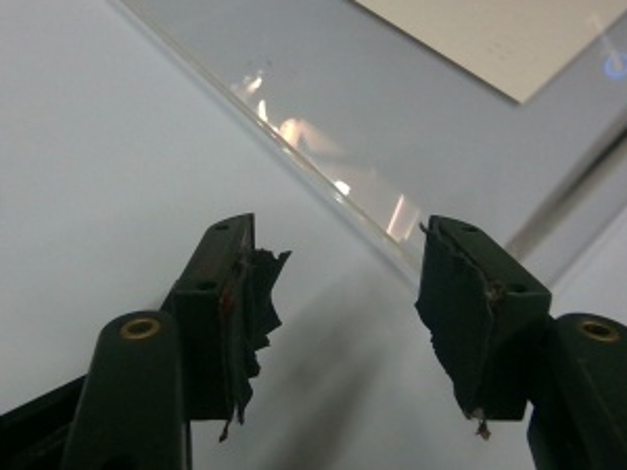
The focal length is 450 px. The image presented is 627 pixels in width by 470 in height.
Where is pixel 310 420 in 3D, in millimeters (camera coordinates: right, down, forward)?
(-1, 46, 111)

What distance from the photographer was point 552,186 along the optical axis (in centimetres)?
16.4

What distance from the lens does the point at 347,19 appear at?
20.6 cm

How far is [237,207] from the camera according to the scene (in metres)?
0.142

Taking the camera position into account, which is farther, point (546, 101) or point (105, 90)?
point (546, 101)

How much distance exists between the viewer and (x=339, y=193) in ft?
0.494

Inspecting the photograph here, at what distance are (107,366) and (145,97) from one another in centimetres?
12.9

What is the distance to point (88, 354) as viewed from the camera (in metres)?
0.114

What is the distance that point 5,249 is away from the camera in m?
0.125

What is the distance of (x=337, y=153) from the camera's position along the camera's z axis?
160mm

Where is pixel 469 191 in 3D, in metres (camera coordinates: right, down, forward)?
(0.053, -0.015, 0.158)

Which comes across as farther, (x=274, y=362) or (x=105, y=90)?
(x=105, y=90)

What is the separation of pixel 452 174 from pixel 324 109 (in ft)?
0.173

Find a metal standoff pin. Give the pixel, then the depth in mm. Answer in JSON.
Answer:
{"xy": [588, 166], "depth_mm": 173}

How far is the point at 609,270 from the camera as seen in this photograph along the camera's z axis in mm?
148

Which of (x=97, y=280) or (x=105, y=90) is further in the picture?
(x=105, y=90)

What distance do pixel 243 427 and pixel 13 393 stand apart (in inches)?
2.20

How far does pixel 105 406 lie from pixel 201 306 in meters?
0.021
